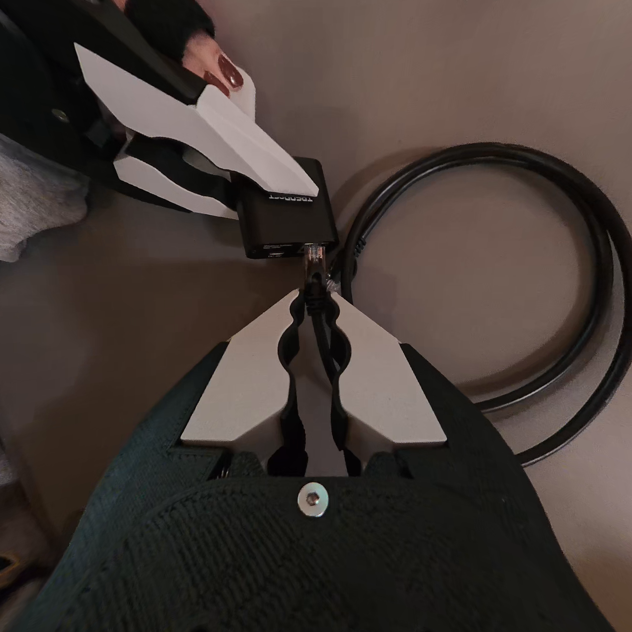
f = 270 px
nearest to cam (the spot at pixel <132, 317>|the spot at pixel <368, 187>) = spot at pixel <368, 187>
farther item, the grey sleeve @ <34, 205> vs the small black switch @ <287, 222> = grey sleeve
real distance the grey-brown table @ <444, 85> to the small black switch @ <287, 222> (inches) = 5.1
measured depth of the coil @ <598, 273> (inches) = 5.4
the grey-brown table @ <444, 85> depth estimate (inches) = 6.2
farther object (the spot at pixel <367, 214> | the spot at pixel <475, 410>) = spot at pixel <367, 214>
camera range to the spot at pixel <97, 79> (inches) = 3.9
